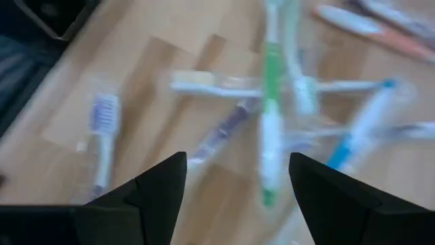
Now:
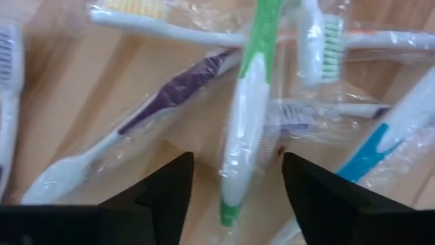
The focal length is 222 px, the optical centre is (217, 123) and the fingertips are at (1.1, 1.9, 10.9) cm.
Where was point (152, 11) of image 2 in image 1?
[205, 81]
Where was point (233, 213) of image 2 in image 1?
[272, 195]
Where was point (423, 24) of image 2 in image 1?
[358, 76]
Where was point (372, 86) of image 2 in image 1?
[338, 117]
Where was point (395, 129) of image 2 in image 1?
[358, 138]
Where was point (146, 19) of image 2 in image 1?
[202, 85]
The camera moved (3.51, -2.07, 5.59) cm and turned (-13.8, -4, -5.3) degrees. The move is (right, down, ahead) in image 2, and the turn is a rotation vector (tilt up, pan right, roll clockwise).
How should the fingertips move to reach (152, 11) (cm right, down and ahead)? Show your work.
Match in image 1: (205, 81)
Lens distortion: small
With the camera's turn undone = (205, 81) rotated by (13.8, 4, 5.3) degrees = (227, 22)
Shift in x = 227 - 152 = 75 px
Pixels from centre = 227 - 217 = 10 px
Depth = (focal length × move right - pixels from centre × move ahead) / shift = (222 × 3.51 - 10 × 5.59) / 75 = (779.22 - 55.9) / 75 = 723.32 / 75 = 9.6 cm
Right of the camera = (x - centre x) × depth / focal length = (152 - 217) × 9.6 / 222 = -2.8 cm
Down from the camera = (y - centre y) × depth / focal length = (11 - 123) × 9.6 / 222 = -4.8 cm
Offset = (right, down, depth) - fingertips = (-2.8, -4.8, 9.6) - (1.1, 1.9, 10.9) = (-3.9, -6.7, -1.3) cm
Between the fingers? no
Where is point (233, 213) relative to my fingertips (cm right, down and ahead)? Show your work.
Match in image 1: (272, 195)
Lens distortion: small
With the camera's turn undone = (272, 195) rotated by (13.8, 4, 5.3) degrees = (281, 145)
Shift in y = 145 - 213 = -68 px
Pixels from centre = 145 - 123 = 22 px
Depth = (focal length × move down - pixels from centre × move ahead) / shift = (222 × (-2.07) - 22 × 5.59) / (-68) = (-459.54 - 122.98) / (-68) = -582.52 / (-68) = 8.6 cm
Right of the camera = (x - centre x) × depth / focal length = (233 - 217) × 8.6 / 222 = 0.6 cm
Down from the camera = (y - centre y) × depth / focal length = (213 - 123) × 8.6 / 222 = 3.5 cm
Offset = (right, down, depth) - fingertips = (0.6, 3.5, 8.6) - (1.1, 1.9, 10.9) = (-0.5, 1.6, -2.3) cm
Between the fingers? maybe
